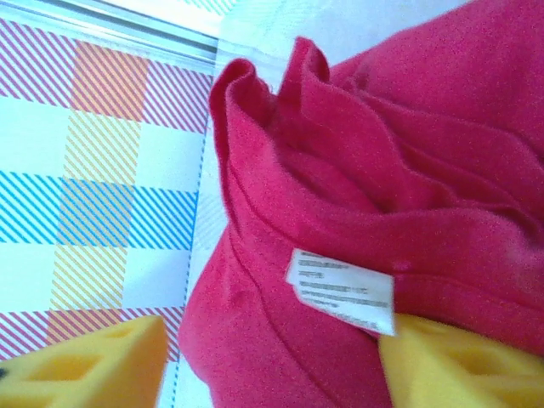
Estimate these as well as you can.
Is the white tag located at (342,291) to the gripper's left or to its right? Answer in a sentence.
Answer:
The side of the gripper that the white tag located at (342,291) is on is the right.
